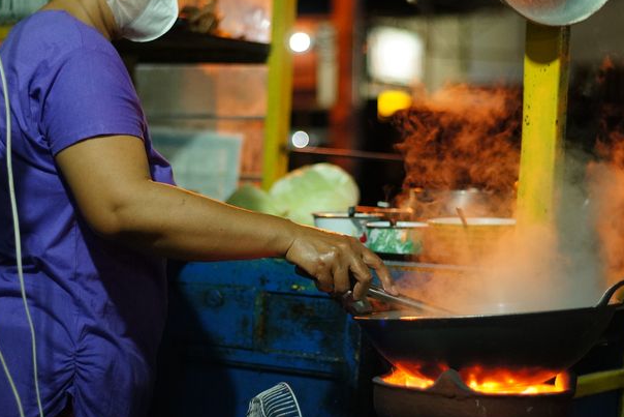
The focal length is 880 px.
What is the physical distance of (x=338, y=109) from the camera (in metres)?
12.0

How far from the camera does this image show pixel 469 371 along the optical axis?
6.79 feet

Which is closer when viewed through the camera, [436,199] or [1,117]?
[1,117]

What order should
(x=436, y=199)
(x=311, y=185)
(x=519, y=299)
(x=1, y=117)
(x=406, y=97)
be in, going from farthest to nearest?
1. (x=406, y=97)
2. (x=311, y=185)
3. (x=436, y=199)
4. (x=519, y=299)
5. (x=1, y=117)

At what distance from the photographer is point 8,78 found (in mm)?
1995

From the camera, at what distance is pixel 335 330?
9.72ft

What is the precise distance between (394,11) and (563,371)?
12.9m

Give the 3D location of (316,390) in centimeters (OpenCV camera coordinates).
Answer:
(2, 61, 297)

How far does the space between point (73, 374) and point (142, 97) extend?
12.6ft

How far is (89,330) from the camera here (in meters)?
2.05

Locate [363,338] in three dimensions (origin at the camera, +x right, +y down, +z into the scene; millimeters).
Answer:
(168, 426, 2899)

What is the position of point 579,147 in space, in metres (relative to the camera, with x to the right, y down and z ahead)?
(1.21, -0.28, 3.97)

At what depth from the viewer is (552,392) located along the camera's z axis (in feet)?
6.75

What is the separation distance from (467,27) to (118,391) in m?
13.3

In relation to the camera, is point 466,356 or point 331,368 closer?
point 466,356

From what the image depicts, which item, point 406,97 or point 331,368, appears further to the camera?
point 406,97

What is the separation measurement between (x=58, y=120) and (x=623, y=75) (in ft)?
37.9

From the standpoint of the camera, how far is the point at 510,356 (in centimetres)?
202

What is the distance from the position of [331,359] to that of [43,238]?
122cm

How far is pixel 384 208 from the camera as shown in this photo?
3629mm

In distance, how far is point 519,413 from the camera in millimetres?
2010

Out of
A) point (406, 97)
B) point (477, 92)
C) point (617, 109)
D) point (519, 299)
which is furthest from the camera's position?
point (406, 97)

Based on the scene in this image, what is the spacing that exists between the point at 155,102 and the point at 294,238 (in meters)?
3.86
